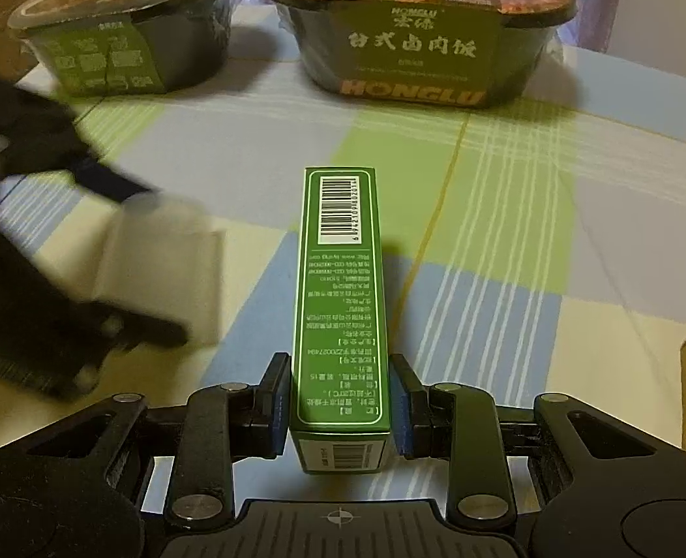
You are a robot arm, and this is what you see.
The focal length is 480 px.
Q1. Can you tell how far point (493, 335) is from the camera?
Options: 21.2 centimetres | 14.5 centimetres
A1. 21.2 centimetres

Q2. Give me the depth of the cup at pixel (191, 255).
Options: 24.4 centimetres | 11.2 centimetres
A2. 24.4 centimetres

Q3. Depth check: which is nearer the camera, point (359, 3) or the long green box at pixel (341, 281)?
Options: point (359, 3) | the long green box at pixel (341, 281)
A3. the long green box at pixel (341, 281)

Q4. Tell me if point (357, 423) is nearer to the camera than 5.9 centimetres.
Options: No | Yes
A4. No

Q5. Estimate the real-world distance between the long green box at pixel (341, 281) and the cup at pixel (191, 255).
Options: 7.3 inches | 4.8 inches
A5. 4.8 inches

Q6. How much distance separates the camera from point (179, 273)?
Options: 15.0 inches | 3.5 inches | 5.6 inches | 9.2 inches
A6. 9.2 inches

